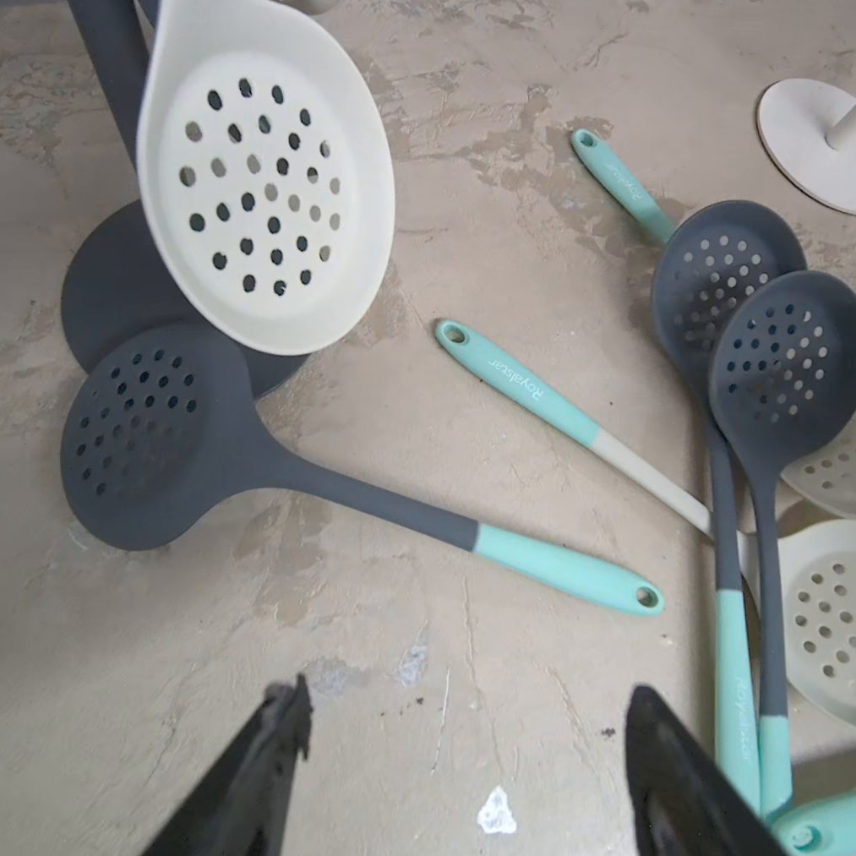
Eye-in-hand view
measured depth of the handle at (x=602, y=162): 408 mm
the handle at (x=602, y=162) lateral side: Right
